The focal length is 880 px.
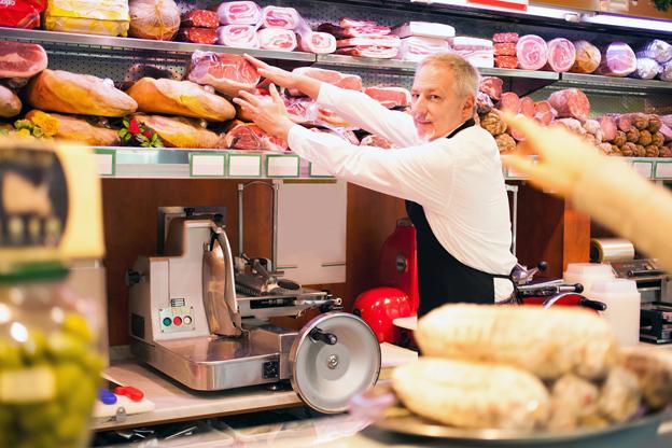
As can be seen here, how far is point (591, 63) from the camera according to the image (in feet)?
14.8

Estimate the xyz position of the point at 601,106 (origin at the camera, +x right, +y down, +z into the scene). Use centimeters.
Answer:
(157, -70, 520)

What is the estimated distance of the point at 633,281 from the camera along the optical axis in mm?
4398

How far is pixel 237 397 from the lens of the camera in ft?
10.7

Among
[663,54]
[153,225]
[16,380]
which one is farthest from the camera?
[663,54]

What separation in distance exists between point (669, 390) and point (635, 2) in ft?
12.6

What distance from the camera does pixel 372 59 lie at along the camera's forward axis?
12.7 feet

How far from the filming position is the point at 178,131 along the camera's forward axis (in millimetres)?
3357

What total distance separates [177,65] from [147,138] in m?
0.80

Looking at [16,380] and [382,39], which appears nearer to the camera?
[16,380]

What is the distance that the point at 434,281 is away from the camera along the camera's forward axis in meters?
3.25

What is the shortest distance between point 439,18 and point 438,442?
3.66 meters

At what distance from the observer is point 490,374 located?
120 cm

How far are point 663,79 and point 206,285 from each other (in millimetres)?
2858

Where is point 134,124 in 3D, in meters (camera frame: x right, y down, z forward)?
(-0.75, -0.37, 3.29)

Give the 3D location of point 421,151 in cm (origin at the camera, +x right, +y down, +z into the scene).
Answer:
(29, -25, 302)

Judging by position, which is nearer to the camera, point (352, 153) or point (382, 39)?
point (352, 153)

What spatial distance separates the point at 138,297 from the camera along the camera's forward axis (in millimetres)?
3613

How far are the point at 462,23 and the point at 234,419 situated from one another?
2395 millimetres

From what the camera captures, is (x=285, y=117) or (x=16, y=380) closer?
(x=16, y=380)

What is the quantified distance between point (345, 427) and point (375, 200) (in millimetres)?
1787

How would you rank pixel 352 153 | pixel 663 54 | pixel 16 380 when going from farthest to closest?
1. pixel 663 54
2. pixel 352 153
3. pixel 16 380

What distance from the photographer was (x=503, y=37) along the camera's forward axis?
14.0 ft
